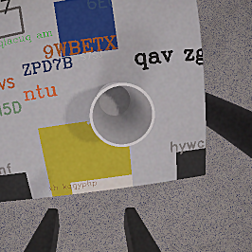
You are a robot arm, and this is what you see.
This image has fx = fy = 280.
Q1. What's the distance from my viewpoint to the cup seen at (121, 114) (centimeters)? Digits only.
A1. 39.8

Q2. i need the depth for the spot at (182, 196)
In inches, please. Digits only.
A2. 55.4

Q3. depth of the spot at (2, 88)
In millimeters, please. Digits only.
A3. 370

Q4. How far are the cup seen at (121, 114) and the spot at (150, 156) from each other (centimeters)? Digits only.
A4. 8.3

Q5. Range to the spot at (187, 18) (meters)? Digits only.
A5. 0.379

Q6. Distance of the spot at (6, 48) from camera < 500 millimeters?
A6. yes

